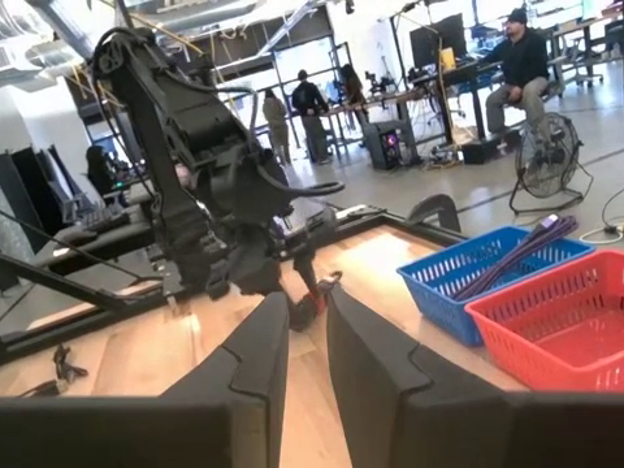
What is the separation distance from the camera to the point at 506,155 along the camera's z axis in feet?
14.455

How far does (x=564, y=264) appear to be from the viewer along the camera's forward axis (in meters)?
0.397

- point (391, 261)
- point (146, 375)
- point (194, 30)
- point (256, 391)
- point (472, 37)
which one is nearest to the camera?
point (256, 391)

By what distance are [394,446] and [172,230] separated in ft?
2.184

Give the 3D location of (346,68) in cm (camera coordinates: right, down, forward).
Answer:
(38.2, -191.5, 495.2)

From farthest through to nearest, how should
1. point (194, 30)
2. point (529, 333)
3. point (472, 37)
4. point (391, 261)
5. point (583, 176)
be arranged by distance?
point (194, 30), point (472, 37), point (583, 176), point (391, 261), point (529, 333)

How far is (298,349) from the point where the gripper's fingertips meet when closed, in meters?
0.386

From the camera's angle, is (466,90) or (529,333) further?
(466,90)

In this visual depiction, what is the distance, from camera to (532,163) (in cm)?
295.6

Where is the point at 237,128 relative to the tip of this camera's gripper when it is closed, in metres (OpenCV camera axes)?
(-0.082, -0.135, 0.347)

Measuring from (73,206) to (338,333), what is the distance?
18.066ft

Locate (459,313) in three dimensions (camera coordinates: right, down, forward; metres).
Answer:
(0.133, 0.073, 0.399)

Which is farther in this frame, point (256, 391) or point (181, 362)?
point (181, 362)

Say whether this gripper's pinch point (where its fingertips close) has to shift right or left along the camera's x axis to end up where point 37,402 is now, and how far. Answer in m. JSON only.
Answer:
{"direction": "left", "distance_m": 0.022}

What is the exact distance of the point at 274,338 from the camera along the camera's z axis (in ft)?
0.248

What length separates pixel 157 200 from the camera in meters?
0.672

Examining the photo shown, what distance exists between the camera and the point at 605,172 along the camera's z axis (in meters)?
3.266

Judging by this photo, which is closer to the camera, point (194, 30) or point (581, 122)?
point (581, 122)

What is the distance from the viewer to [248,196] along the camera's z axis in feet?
1.305

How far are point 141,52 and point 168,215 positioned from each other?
10.07 inches

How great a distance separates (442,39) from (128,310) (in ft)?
14.722

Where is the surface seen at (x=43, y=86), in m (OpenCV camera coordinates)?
(-3.177, -1.750, 4.677)

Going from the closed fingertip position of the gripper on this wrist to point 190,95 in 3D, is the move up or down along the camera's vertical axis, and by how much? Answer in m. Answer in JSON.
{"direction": "up", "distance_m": 0.176}

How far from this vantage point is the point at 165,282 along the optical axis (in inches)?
29.17

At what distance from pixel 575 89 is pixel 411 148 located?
205.2cm

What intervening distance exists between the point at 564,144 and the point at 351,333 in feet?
10.887

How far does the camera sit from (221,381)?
0.060 metres
